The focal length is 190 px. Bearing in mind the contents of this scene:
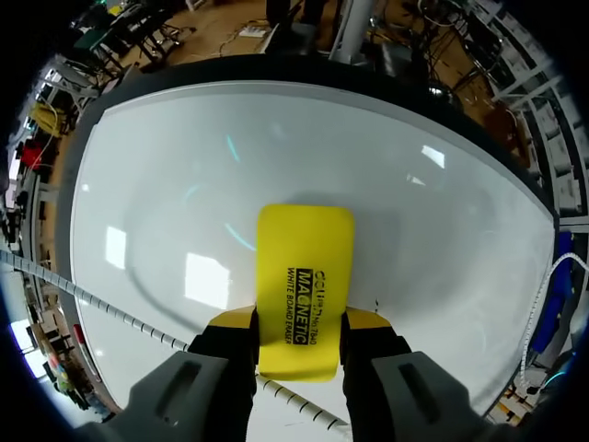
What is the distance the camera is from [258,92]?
0.127m

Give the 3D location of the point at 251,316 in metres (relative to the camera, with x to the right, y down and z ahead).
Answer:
(-0.023, 0.044, 0.084)

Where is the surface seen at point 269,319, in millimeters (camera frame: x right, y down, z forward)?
(-15, 47, 87)

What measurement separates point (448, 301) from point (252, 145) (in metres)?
0.201

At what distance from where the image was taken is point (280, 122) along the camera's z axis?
12.5 centimetres

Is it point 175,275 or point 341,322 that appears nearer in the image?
point 341,322

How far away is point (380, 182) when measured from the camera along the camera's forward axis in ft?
0.404

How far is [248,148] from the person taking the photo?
0.411 ft

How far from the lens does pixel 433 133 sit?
0.405 ft

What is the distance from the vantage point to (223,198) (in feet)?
0.408

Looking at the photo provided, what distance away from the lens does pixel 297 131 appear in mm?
125

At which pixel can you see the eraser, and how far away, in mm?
(304, 277), 88 mm

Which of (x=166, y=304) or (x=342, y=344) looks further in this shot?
(x=166, y=304)

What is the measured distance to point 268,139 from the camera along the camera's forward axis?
12.5 cm

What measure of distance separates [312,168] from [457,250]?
0.446 ft

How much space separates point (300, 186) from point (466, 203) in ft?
0.473

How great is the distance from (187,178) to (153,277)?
0.087 m
